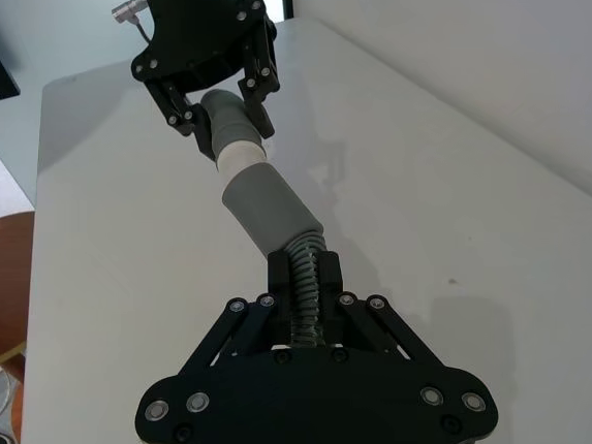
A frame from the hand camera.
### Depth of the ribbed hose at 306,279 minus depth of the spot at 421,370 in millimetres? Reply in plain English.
By about 58 millimeters.

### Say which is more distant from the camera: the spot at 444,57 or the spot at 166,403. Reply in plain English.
Probably the spot at 444,57.

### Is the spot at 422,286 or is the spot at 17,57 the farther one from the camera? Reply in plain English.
That would be the spot at 17,57.

